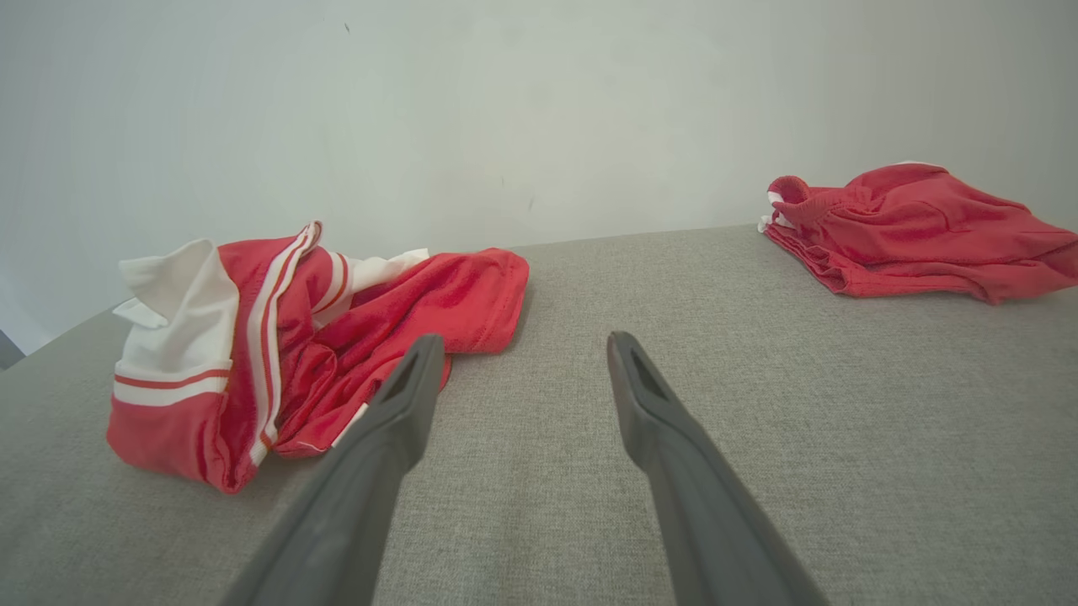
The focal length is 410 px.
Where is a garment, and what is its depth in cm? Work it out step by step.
Location: (279, 322)
Edges: (114, 382), (517, 319)
Size in the image = √((517 − 114)² + (382 − 319)²) = 408 px
Physical size ≈ 22.5 cm
Depth = focal length × physical size ÷ size in the image = 410 × 22.5 ÷ 408 = 22.6 cm
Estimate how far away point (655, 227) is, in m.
0.58
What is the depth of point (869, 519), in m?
0.15
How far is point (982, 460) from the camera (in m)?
0.16
